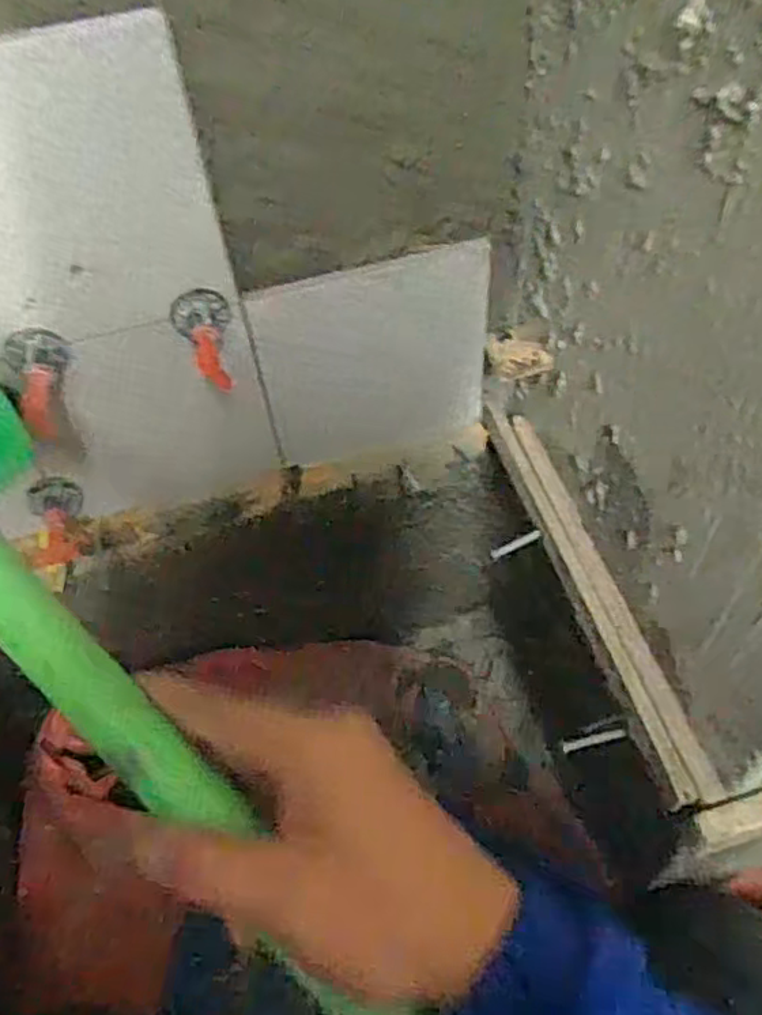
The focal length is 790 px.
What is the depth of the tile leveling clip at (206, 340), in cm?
42.8
